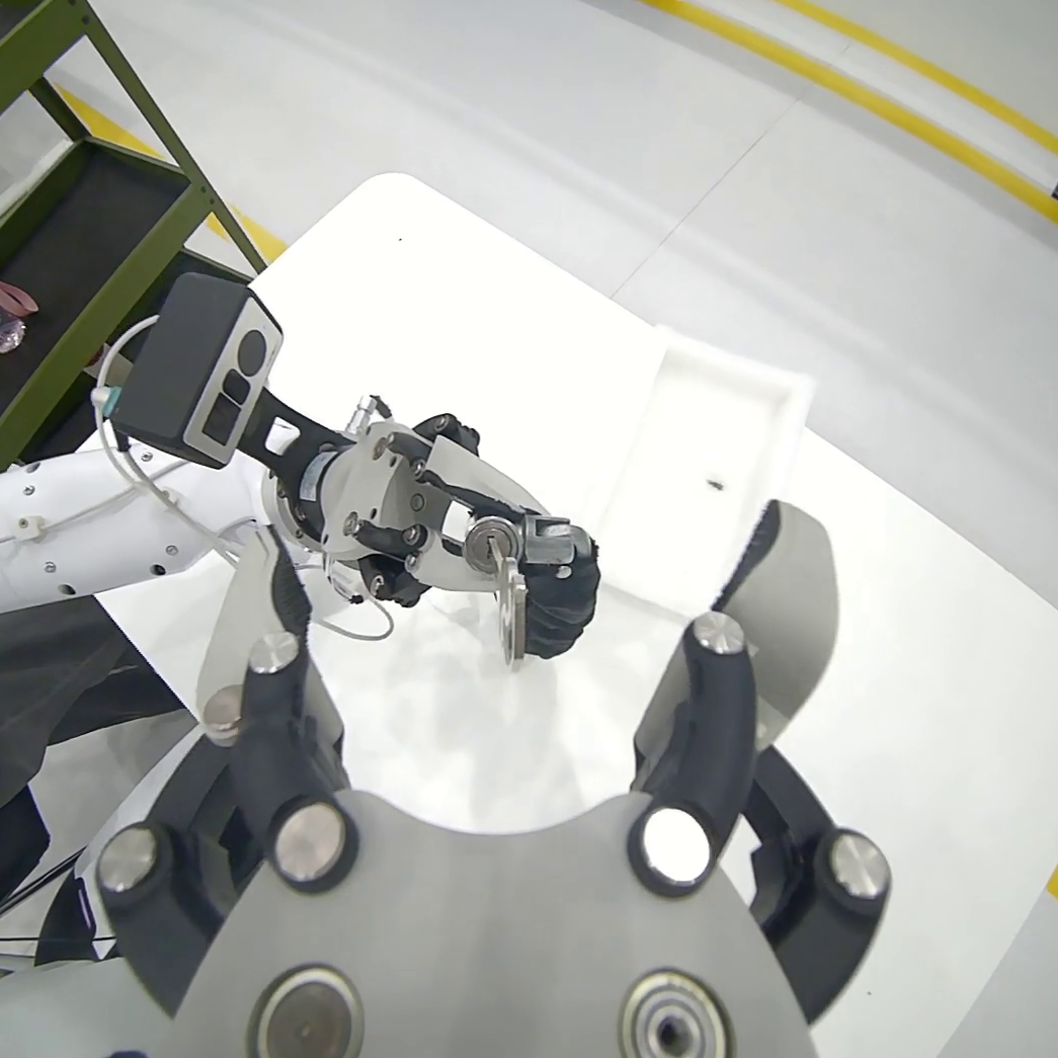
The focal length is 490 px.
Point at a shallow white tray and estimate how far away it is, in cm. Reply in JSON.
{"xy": [733, 400], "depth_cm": 47.1}
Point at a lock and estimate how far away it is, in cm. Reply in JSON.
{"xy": [491, 545], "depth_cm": 19.4}
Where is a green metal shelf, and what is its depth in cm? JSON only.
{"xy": [83, 196], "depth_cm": 87.1}
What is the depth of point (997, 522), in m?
1.049
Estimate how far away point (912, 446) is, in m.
1.109
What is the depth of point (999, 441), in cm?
109.7
